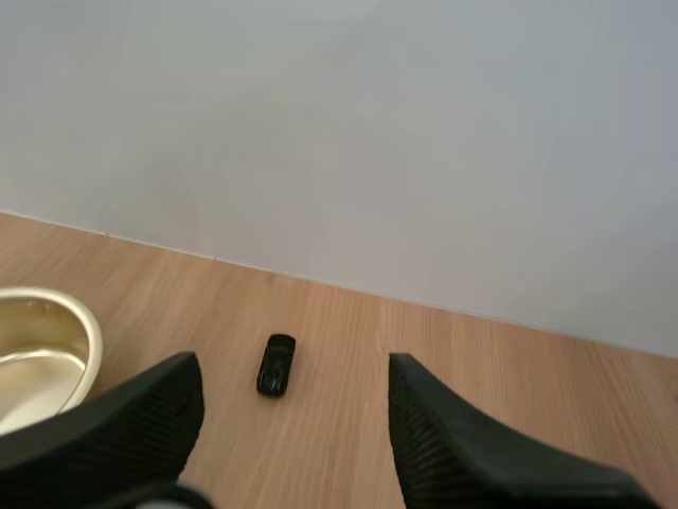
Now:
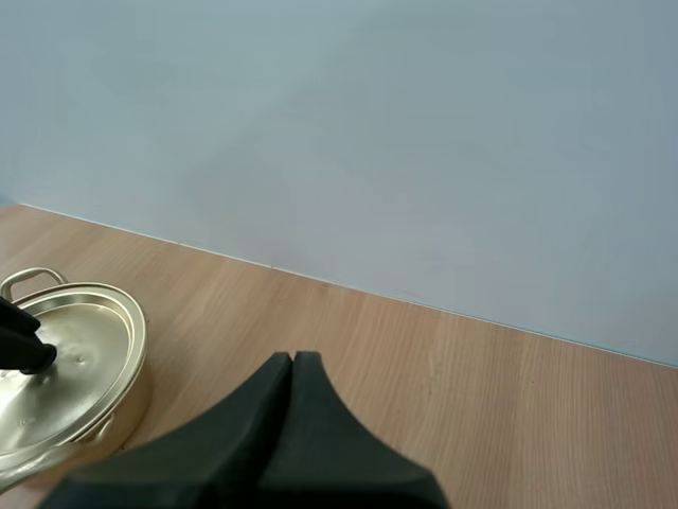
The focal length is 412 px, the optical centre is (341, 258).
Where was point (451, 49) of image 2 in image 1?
[416, 65]
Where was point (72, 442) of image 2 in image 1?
hidden
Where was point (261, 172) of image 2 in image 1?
[216, 162]
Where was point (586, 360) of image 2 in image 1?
[500, 332]
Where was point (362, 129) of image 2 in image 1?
[327, 128]
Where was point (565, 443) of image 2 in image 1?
[491, 399]
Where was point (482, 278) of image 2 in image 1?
[421, 265]
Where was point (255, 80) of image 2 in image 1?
[224, 71]
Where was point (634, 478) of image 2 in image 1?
[540, 420]
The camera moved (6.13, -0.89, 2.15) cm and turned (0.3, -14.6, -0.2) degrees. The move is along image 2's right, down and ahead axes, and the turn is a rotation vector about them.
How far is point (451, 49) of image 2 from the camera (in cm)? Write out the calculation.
Match in image 1: (416, 65)
Lens distortion: small
Corrected for the turn = (416, 65) rotated by (-0.3, 14.6, 0.2) degrees = (533, 52)
Disparity in x = 533 - 451 = 82 px
Pixels from centre = 533 - 341 = 192 px
Depth = (focal length * move right - pixels from centre * move ahead) / disparity = (412 * 6.13 - 192 * 2.15) / 82 = (2525.56 - 412.8) / 82 = 2112.76 / 82 = 25.8 cm
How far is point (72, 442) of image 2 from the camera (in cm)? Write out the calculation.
Match in image 1: hidden, so can't triangulate
Depth by eye ≈ 27.0 cm
